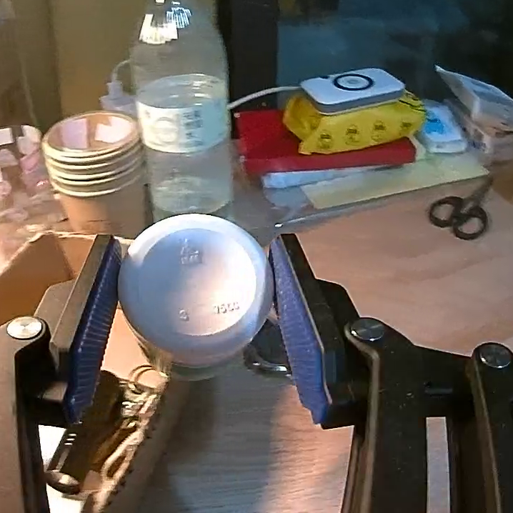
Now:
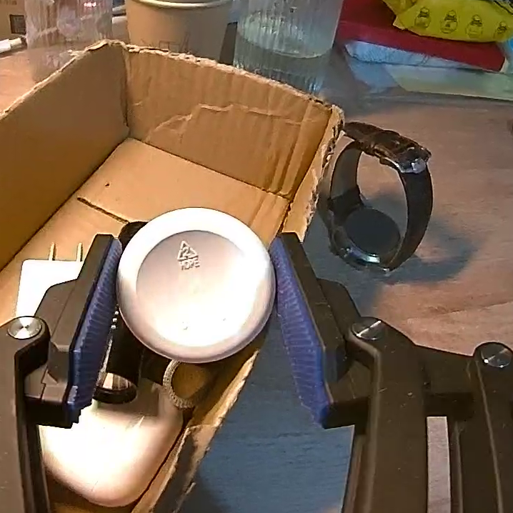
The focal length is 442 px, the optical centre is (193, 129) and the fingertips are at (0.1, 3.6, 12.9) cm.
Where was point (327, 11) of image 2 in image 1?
[215, 174]
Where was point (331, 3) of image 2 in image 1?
[218, 165]
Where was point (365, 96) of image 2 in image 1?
[280, 223]
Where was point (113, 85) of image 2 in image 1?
[57, 263]
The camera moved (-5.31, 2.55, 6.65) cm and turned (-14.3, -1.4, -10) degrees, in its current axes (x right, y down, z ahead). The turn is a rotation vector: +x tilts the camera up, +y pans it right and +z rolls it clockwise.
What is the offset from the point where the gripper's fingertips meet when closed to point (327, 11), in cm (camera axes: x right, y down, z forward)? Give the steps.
Same point in image 1: (215, 174)
Lens distortion: too large to triangulate
Depth by eye ≈ 24.1 cm
Right of the camera ≈ 7.7 cm
Down from the camera ≈ -6.8 cm
Offset = (right, down, depth) − fingertips = (7.7, -6.8, 24.1) − (0.1, 3.6, 12.9) = (7.6, -10.4, 11.2) cm
Between the fingers? no
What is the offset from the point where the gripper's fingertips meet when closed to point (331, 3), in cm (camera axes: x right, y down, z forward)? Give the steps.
Same point in image 1: (218, 165)
Lens distortion: too large to triangulate
Depth by eye ≈ 23.8 cm
Right of the camera ≈ 7.9 cm
Down from the camera ≈ -7.2 cm
Offset = (right, down, depth) − fingertips = (7.9, -7.2, 23.8) − (0.1, 3.6, 12.9) = (7.8, -10.8, 10.9) cm
Between the fingers? no
